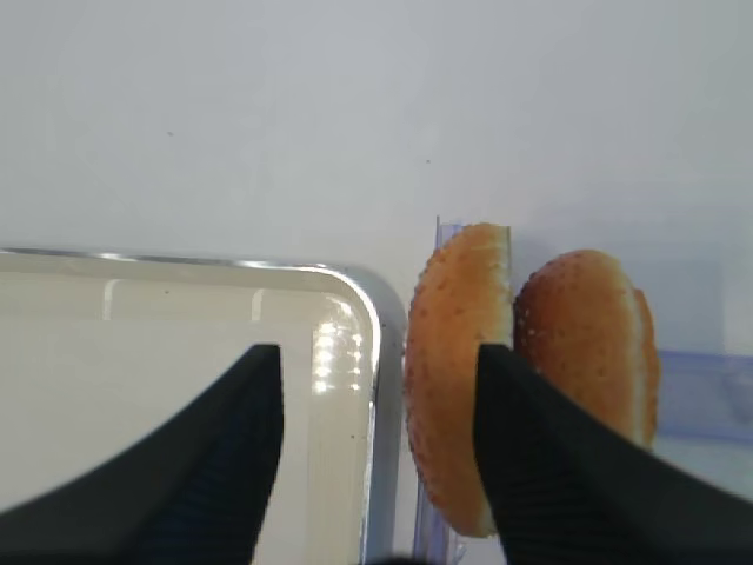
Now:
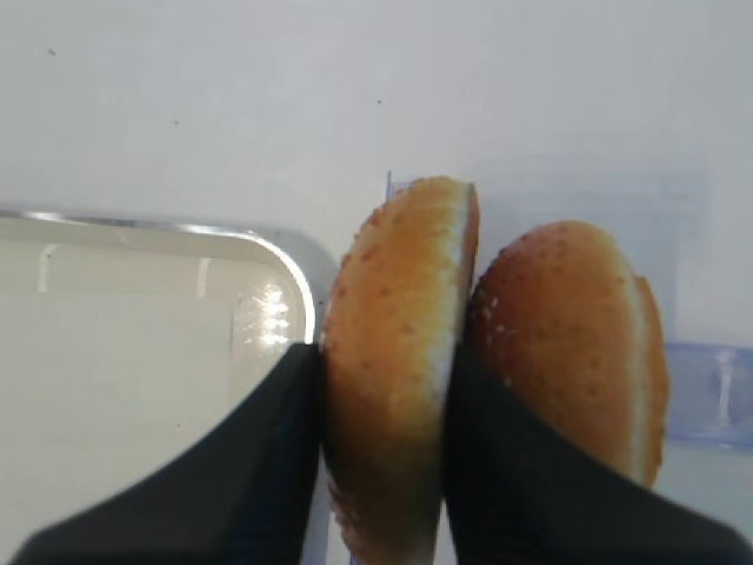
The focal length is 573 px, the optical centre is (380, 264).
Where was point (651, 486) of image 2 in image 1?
[650, 447]
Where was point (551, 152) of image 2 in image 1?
[573, 194]
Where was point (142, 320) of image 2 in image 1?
[238, 342]
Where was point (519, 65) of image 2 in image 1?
[543, 124]
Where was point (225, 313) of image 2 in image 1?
[305, 335]
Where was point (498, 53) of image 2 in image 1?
[525, 116]
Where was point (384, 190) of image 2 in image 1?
[434, 231]
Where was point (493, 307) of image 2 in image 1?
[526, 317]
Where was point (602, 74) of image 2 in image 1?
[614, 129]
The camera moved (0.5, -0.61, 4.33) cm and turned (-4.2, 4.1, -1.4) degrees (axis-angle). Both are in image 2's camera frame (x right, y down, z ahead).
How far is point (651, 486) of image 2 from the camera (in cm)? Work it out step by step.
Same point in image 1: (650, 447)
Lens distortion: small
Without the rotation = (650, 447) rotated by (4.2, -4.1, 1.4) degrees = (593, 403)
Disparity in y = 403 − 486 = -83 px
Pixels from centre = 403 − 264 = 139 px
Depth = (focal length × move down − pixels from centre × move ahead) / disparity = (573 × (-0.61) − 139 × 4.33) / (-83) = (-349.53 − 601.87) / (-83) = -951.4 / (-83) = 11.5 cm
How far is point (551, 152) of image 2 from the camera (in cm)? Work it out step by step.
Same point in image 1: (573, 194)
Lens distortion: small
Without the rotation = (573, 194) rotated by (4.2, -4.1, 1.4) degrees = (532, 157)
Disparity in x = 532 − 551 = -19 px
Pixels from centre = 532 − 380 = 152 px
Depth = (focal length × move right − pixels from centre × move ahead) / disparity = (573 × 0.5 − 152 × 4.33) / (-19) = (286.5 − 658.16) / (-19) = -371.66 / (-19) = 19.6 cm
